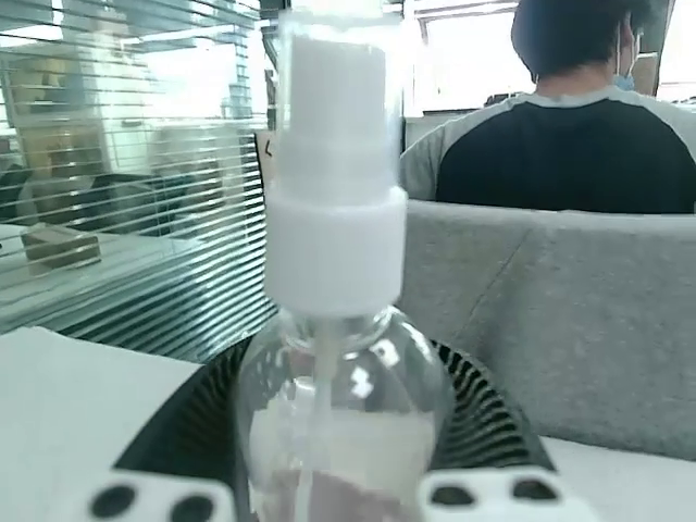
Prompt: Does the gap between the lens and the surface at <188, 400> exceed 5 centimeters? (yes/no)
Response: yes

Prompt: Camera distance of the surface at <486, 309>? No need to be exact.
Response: approx. 46 centimeters

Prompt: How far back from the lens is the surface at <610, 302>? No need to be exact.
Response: approx. 41 centimeters

